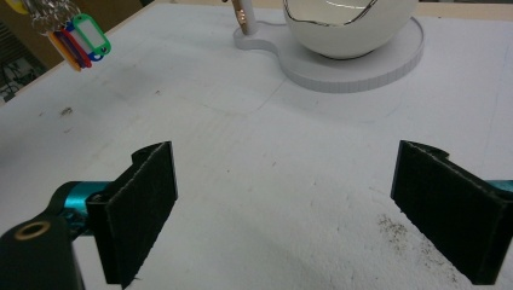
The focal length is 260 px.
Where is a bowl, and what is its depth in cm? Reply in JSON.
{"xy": [343, 28], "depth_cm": 24.1}
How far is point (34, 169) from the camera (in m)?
0.33
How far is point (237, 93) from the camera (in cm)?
32.6
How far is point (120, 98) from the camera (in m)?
0.39
